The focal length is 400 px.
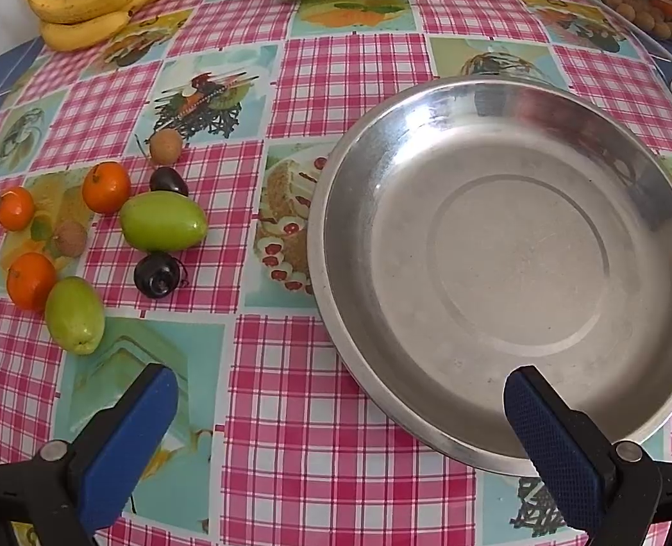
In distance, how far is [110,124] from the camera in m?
0.29

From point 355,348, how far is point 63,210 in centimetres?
25.9

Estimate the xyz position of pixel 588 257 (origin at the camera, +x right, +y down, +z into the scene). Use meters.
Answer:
(0.152, -0.007, 0.202)

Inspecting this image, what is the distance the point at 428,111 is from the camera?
0.23 metres

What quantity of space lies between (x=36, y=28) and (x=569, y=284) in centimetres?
81.8

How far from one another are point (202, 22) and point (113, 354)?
0.35 meters

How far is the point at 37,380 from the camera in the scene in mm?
202

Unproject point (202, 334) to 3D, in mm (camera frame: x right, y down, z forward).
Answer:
(-74, 35, 207)

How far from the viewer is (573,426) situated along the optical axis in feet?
0.24

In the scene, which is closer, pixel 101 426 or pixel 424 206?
pixel 101 426

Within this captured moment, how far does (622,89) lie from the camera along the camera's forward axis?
257 millimetres

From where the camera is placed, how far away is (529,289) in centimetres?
20.0

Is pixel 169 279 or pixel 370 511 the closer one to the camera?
pixel 370 511

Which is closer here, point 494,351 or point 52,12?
point 494,351

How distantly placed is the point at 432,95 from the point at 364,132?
0.183ft

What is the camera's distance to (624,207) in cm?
20.9

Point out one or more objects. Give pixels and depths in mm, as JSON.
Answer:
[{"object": "checked tablecloth", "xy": [330, 439], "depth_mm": 179}, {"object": "steel plate", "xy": [510, 260], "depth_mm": 208}]

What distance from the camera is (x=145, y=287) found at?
20.3cm
